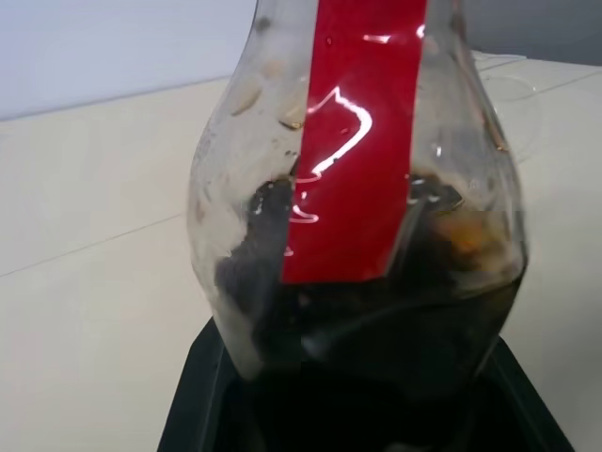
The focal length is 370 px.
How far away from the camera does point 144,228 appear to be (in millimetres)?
245

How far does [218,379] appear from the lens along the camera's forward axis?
6.0 cm

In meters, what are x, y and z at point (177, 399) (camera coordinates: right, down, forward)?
(-0.021, 0.030, 0.065)

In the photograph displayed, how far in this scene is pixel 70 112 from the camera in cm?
47.6

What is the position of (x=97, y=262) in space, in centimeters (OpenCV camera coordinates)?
(-11.9, 2.0, 21.9)

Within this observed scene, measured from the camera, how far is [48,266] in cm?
21.8

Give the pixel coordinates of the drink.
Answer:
[376, 312]

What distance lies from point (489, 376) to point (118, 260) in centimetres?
20.6

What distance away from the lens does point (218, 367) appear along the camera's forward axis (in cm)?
6.3

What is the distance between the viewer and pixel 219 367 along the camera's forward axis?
63mm

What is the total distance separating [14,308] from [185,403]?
182 millimetres

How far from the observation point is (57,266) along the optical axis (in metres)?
0.218

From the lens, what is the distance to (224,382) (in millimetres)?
60

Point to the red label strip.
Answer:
(353, 141)

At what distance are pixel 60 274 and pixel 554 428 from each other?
234mm
